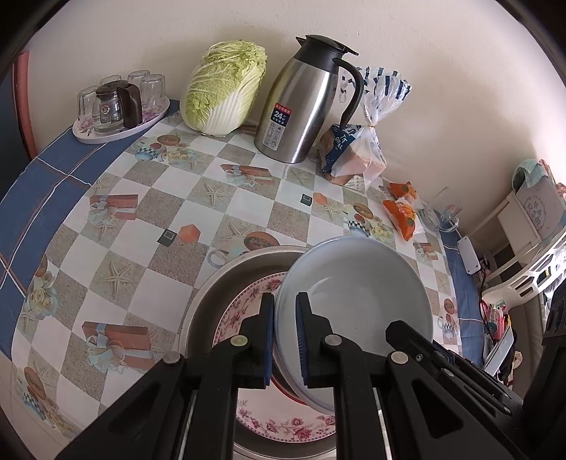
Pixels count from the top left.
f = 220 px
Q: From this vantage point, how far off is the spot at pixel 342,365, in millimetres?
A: 64 mm
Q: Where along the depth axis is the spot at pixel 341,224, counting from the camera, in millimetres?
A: 388 mm
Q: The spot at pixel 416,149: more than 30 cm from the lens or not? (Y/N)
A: Y
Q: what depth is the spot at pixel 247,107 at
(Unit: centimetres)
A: 37.1 cm
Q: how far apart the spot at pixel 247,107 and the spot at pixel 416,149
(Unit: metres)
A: 0.455 m
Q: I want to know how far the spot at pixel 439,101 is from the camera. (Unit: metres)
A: 0.350 m
